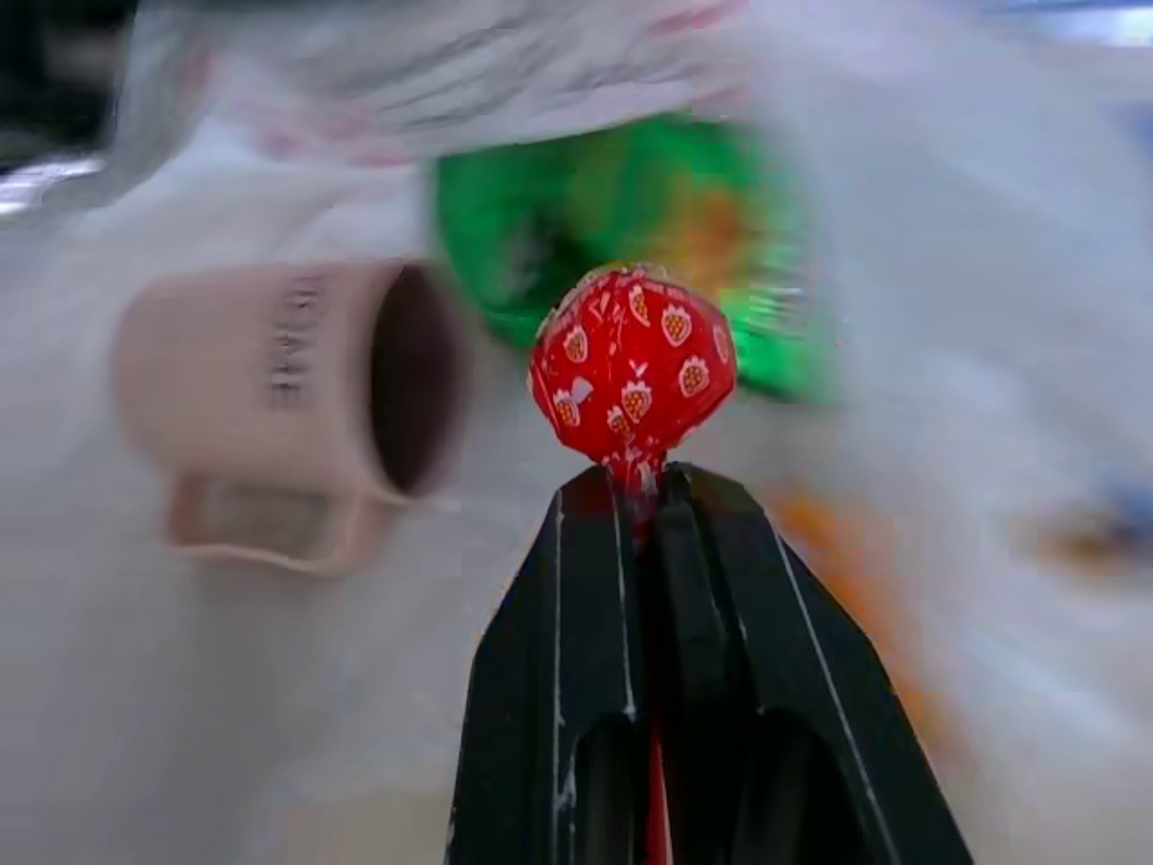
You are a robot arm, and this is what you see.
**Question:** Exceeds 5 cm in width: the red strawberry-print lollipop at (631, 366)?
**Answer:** No.

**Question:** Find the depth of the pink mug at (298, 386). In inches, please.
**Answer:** 7.9 in.

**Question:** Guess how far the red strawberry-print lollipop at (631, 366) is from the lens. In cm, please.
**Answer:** 9.2 cm.

